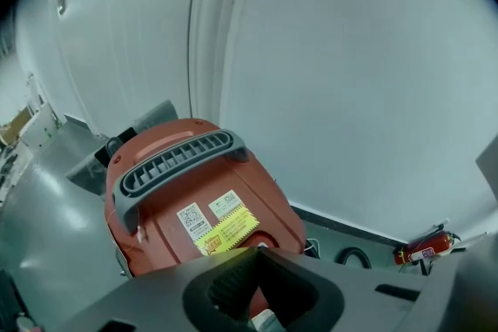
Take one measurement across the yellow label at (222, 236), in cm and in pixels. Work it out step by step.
Actual span ≈ 6.0 cm
Edge pixels: (203, 253), (251, 214)
Span in pixels = √((251 − 203)² + (253 − 214)²) = 62 px
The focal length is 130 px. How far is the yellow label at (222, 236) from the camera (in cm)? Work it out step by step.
Distance from the camera = focal length × actual span / span in pixels = 130 × 6.0 / 62 = 12.6 cm
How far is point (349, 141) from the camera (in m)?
0.276
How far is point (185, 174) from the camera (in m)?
0.134
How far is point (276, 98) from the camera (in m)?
0.254
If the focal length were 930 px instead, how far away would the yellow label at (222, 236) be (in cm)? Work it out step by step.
Distance from the camera = focal length × actual span / span in pixels = 930 × 6.0 / 62 = 90.0 cm
